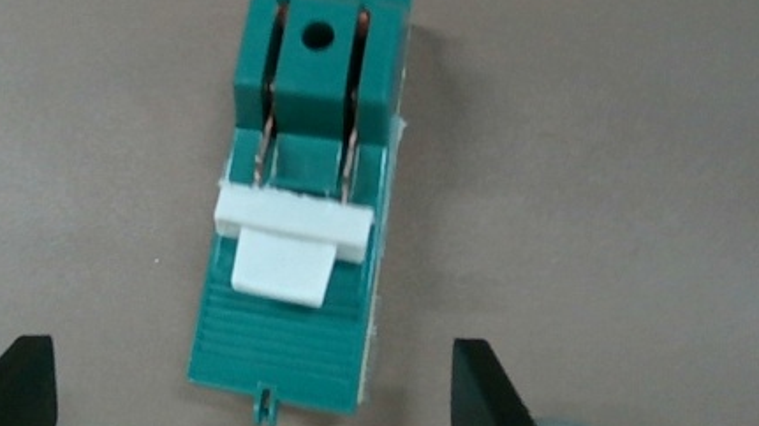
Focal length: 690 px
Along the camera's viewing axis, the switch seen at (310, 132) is 0.18 metres out.
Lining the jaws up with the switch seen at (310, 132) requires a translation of 0.01 metres to the right and 0.06 metres up.
